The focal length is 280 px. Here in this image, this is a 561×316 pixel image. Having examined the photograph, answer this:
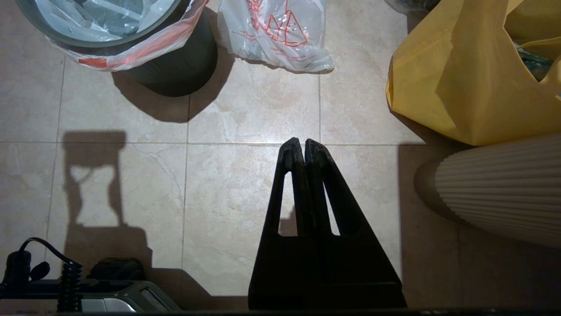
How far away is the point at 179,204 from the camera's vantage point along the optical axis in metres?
0.633

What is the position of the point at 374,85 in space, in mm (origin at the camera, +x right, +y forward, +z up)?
(215, 654, 168)

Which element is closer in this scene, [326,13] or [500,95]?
[500,95]

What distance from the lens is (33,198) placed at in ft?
2.100

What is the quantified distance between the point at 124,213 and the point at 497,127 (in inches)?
28.99

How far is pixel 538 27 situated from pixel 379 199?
39.0 cm

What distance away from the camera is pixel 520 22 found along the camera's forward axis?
1.406ft

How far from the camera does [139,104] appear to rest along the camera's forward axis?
662mm

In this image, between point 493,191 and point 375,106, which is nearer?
point 493,191

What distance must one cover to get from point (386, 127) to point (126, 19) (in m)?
0.579

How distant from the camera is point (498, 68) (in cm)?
35.8

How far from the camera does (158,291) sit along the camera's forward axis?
0.439 m

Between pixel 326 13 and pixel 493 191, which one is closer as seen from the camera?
pixel 493 191

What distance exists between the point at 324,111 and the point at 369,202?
0.229 metres

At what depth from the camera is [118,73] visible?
67.2cm

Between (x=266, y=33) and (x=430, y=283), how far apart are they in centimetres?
63.9

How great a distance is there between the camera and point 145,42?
15.07 inches

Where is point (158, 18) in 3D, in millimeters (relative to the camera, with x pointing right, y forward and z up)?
(-172, 395, 196)

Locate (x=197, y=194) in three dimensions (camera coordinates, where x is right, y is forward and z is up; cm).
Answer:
(-18.9, 63.5, -8.1)

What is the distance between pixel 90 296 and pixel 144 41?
1.150ft

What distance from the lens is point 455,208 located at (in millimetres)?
523
